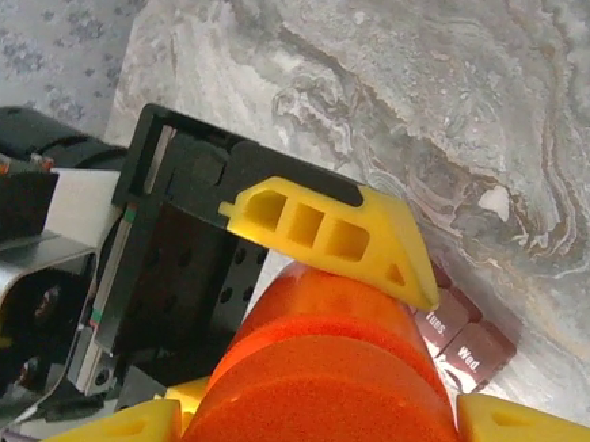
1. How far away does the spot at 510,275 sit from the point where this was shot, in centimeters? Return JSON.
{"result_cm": 31.3}
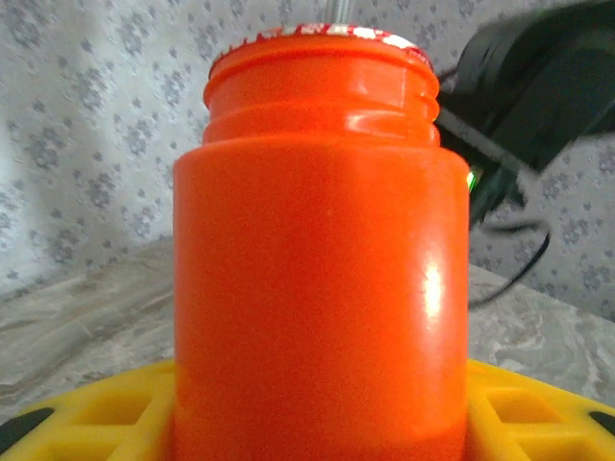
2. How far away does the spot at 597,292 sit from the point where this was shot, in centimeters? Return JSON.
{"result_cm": 64.9}
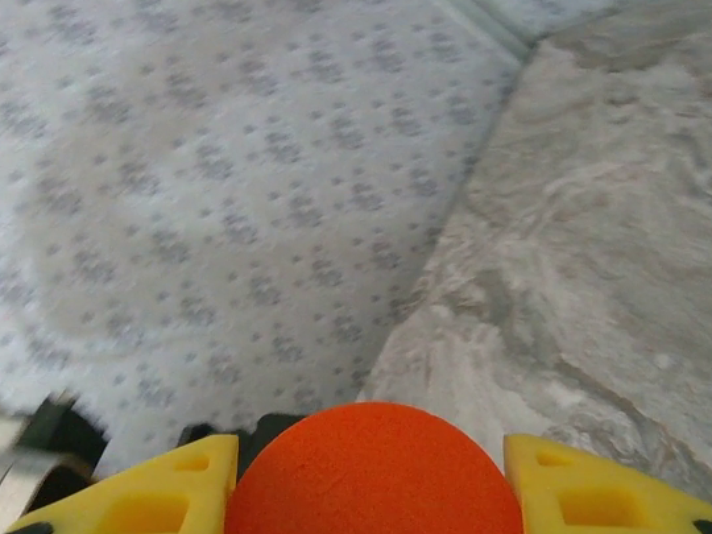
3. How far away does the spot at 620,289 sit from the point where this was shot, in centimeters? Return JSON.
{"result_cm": 40.0}
